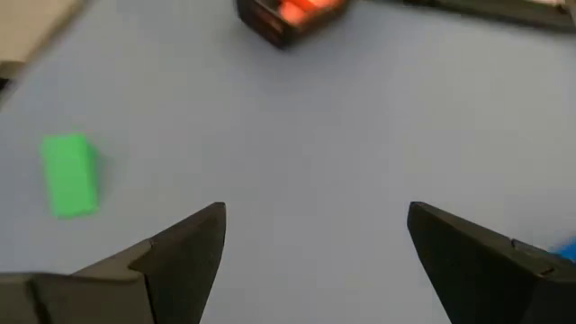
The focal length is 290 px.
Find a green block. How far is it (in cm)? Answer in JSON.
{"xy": [68, 153], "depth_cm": 22.6}
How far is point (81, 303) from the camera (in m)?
0.04
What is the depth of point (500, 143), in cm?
31.2
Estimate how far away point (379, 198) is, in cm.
26.2
